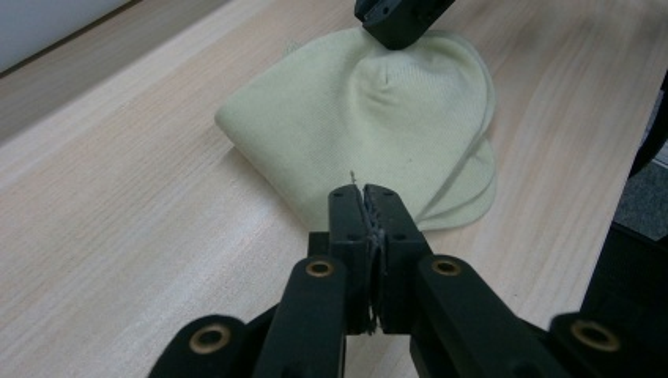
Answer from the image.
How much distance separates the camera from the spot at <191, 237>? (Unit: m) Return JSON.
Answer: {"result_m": 0.122}
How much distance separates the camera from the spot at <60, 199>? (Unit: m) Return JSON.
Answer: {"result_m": 0.124}
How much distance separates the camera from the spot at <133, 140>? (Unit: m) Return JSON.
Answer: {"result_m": 0.138}
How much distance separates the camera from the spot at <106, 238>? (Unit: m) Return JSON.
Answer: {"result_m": 0.119}
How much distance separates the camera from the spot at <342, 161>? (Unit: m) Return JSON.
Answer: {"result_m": 0.115}
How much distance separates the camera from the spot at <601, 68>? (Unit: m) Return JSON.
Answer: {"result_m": 0.183}
